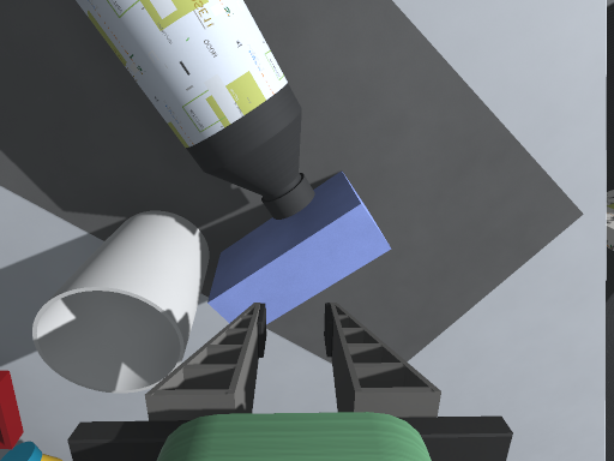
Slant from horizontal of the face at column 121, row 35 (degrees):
35
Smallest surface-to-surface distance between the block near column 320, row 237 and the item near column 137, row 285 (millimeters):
7
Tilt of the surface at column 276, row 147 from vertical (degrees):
49
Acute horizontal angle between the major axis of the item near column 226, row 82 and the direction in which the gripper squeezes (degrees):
60
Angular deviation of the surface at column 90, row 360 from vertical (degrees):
1
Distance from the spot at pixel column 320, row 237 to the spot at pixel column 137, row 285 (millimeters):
97
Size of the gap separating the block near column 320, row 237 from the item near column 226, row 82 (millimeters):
10
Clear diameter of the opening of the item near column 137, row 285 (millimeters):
68
